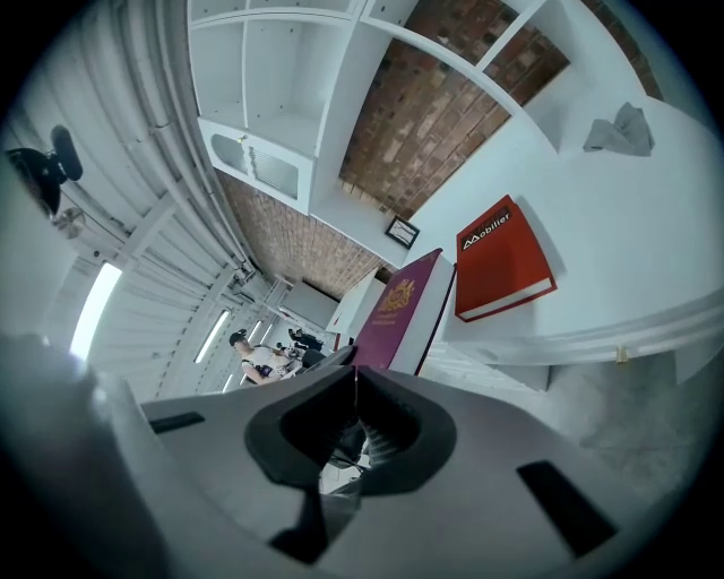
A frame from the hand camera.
[request] At what distance from the camera does the maroon book at <396, 308> appear? Report lengths in cm.
[reply] 26.2 cm
[request] Is distance camera to pixel <299, 219> smaller than 70 cm? Write 1 for yes and 0 for no.
[reply] 0
[request] is pixel <296, 233> behind pixel <449, 213> depth-wise
Write 1 for yes and 0 for no.
[reply] 1
[request] Does the gap between the lens and pixel <283, 311> exceed 470 cm? Write 1 for yes and 0 for no.
[reply] 0
[request] Of pixel <451, 252> and pixel <226, 186>, which sits deeper in the scene?
[reply] pixel <226, 186>
[request] Does pixel <417, 252> sit beyond the 60 cm mark from the camera? Write 1 for yes and 0 for no.
[reply] 1
